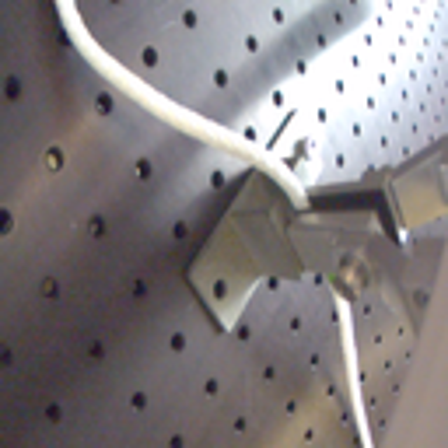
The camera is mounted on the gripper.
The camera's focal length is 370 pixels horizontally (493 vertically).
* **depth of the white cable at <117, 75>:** 11.7 centimeters
